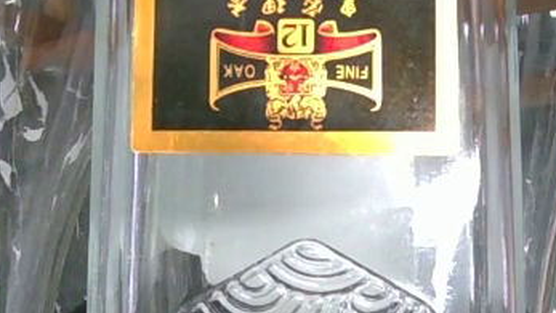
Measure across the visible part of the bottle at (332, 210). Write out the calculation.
Actual size ≈ 6.4 cm
Edge pixels: (93, 210), (519, 210)
Size in the image = 519 − 93 = 426 px
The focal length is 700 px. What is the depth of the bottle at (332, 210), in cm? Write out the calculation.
Depth = focal length × actual size ÷ size in the image = 700 × 6.4 ÷ 426 = 10.5 cm
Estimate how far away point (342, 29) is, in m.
0.099
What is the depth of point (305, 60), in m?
0.099
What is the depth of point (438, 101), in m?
0.100
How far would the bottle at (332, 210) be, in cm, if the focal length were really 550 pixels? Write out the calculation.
Depth = focal length × actual size ÷ size in the image = 550 × 6.4 ÷ 426 = 8.3 cm
